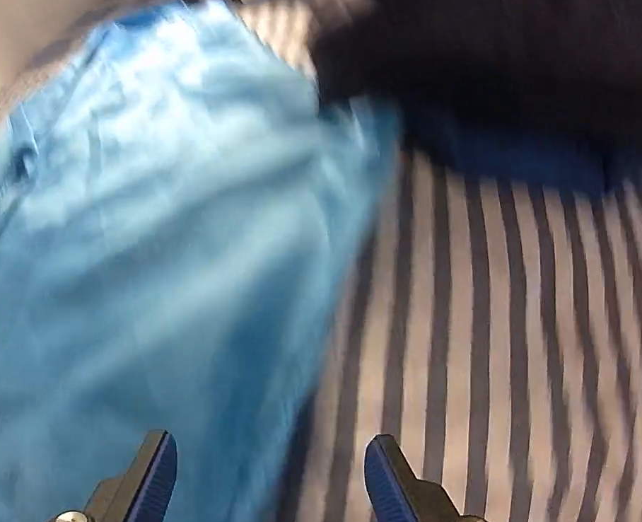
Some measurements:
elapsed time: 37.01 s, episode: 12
How far away does the surface at (493,496) sit from the point where this was shot? Roughly 16.6 cm
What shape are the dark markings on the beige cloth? Long, narrow stripes
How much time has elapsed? 37.01 s
Is the separation between the point at (532,373) and the camera under 9 cm? (yes/no) No
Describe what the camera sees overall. A shiny light blue piece of fabric lies on the left over a striped cloth with dark and beige bands. Dark material, black and navy, sits at the top right, and two gripper fingertips show at the bottom edge. The picture is somewhat blurry.
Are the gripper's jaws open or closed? Open
Let me know the depth of the surface at (515,211). Roughly 23.8 cm
which is deeper the surface at (324,245) or the surface at (100,519) The surface at (324,245)
